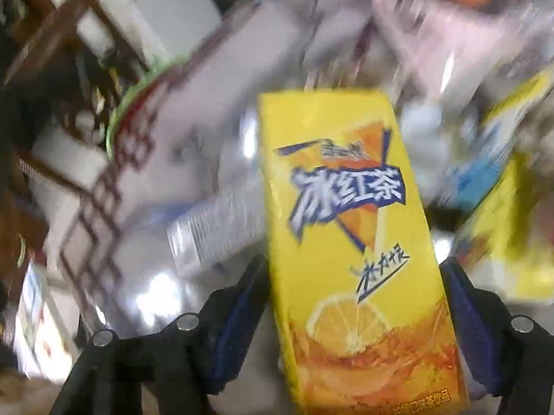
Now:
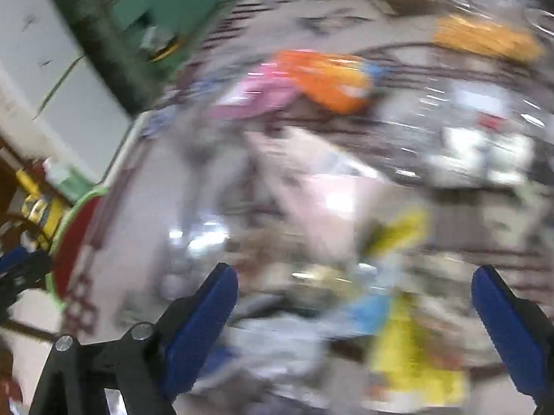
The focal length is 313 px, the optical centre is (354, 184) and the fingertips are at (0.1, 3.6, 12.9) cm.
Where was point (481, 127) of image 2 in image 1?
out of view
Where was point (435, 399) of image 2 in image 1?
[530, 284]
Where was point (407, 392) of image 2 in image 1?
[502, 262]
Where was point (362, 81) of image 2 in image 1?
out of view
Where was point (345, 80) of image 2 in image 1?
out of view
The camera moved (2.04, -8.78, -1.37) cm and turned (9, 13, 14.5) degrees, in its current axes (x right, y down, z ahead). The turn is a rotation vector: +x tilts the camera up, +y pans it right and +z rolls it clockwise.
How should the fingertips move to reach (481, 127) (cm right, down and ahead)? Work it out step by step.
Same point in image 1: out of view, so can't triangulate
Depth ≈ 28.9 cm
Right of the camera ≈ 12.6 cm
Down from the camera ≈ -5.7 cm
Offset = (right, down, depth) − fingertips = (12.6, -5.7, 28.9) − (0.1, 3.6, 12.9) = (12.5, -9.3, 16.0) cm
Is that point where the fingertips would close? no
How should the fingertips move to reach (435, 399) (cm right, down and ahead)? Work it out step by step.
Same point in image 1: (530, 284)
Lens distortion: too large to triangulate
Depth ≈ 16.7 cm
Right of the camera ≈ 5.4 cm
Down from the camera ≈ 14.3 cm
Offset = (right, down, depth) − fingertips = (5.4, 14.3, 16.7) − (0.1, 3.6, 12.9) = (5.3, 10.7, 3.8) cm
Is that point where the fingertips would close? no
